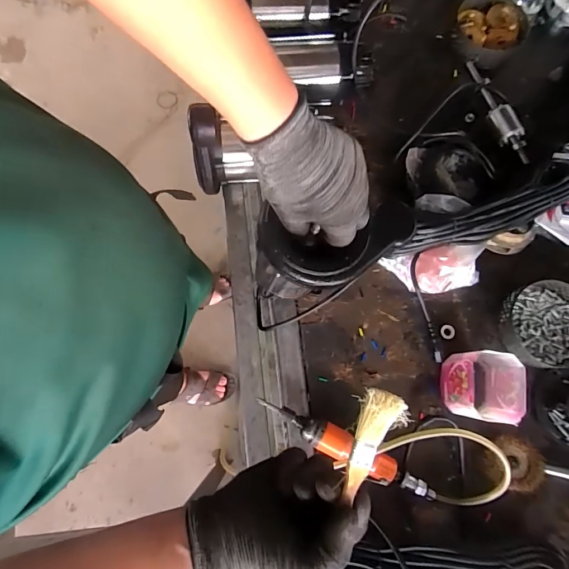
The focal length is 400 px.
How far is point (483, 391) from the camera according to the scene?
2.004 feet

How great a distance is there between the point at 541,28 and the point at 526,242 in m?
0.494

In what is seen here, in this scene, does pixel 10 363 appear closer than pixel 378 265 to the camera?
Yes

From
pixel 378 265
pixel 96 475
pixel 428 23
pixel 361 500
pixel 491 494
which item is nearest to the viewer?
pixel 361 500

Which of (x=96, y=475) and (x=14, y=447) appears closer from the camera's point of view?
(x=14, y=447)

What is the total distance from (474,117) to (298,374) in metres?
0.554

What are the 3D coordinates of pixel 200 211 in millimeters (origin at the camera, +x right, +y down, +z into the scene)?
(-320, -277, 1507)

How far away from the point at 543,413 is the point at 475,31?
683mm

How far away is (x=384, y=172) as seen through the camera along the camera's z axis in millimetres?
690

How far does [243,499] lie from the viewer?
0.340 meters

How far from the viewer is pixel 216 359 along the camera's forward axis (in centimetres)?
134.6

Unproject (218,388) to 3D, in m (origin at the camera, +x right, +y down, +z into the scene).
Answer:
(-0.221, 0.349, 1.334)

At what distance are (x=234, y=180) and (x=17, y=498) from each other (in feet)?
1.699

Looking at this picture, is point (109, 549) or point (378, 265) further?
point (378, 265)

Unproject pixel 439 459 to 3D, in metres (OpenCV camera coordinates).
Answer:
(0.230, 0.260, 0.591)

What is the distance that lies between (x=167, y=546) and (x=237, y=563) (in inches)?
2.40

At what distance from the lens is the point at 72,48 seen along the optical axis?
158.9 centimetres

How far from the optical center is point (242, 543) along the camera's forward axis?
0.307 meters

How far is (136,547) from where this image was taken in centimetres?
32.7

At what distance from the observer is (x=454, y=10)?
2.428ft

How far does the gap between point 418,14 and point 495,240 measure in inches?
18.43

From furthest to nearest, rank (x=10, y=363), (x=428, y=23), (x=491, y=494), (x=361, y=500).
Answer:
(x=428, y=23) > (x=491, y=494) > (x=361, y=500) > (x=10, y=363)

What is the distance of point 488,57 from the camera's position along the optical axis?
2.368 feet
